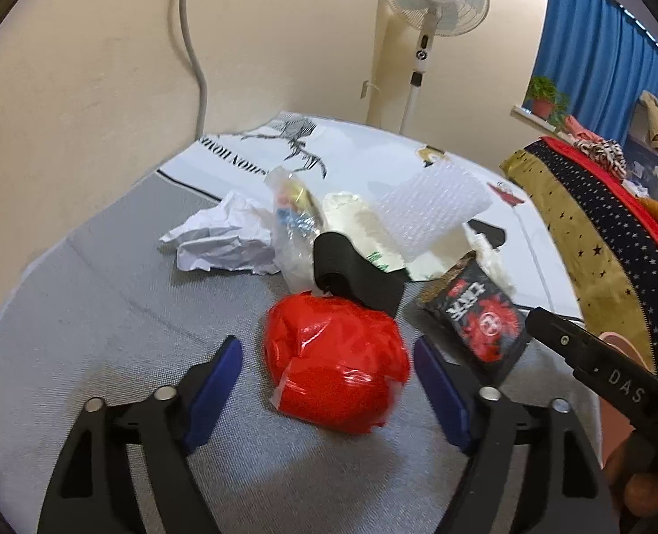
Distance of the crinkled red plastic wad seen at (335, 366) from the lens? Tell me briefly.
11.4 cm.

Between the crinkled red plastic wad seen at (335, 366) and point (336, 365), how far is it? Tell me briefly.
roughly 0.1 cm

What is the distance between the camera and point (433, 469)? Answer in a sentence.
It's 10.4 cm away.

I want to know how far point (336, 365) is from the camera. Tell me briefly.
Around 11.5 cm.

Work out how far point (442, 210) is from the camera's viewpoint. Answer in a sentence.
Its depth is about 19.2 cm.

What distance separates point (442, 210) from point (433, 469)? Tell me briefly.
17.4 cm

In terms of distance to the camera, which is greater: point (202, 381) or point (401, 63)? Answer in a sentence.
I'd go with point (401, 63).

